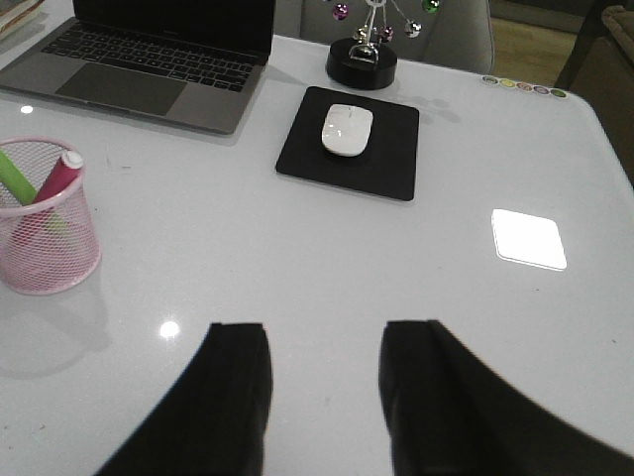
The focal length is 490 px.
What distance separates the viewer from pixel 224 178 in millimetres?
541

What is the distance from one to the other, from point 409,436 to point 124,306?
0.38 metres

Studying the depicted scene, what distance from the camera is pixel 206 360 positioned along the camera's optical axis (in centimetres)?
9.2

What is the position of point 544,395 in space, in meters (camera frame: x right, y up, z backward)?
(0.190, -0.139, -0.406)

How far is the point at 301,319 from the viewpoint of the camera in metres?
0.42

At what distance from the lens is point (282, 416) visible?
364mm

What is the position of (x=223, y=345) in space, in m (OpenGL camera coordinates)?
(-0.018, -0.023, -0.097)

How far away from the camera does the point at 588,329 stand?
1.509 ft

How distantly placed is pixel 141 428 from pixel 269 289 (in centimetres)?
37.1

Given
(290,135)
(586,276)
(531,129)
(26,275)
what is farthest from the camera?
(531,129)

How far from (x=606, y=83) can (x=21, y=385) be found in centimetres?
153.4

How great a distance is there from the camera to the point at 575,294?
0.49 metres

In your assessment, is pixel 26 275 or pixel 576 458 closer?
pixel 576 458

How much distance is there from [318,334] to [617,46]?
1.41 m

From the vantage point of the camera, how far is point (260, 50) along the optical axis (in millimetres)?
733

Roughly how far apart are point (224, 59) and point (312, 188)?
11.26 inches

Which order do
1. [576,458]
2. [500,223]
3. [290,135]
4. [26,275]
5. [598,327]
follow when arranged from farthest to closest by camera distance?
[290,135], [500,223], [598,327], [26,275], [576,458]

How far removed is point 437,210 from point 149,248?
310 millimetres

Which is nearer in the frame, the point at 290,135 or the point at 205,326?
the point at 205,326

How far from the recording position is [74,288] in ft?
1.37

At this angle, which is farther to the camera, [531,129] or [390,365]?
[531,129]

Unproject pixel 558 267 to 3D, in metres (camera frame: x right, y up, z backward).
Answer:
(0.255, -0.042, -0.514)

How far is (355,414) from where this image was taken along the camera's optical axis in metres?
0.37
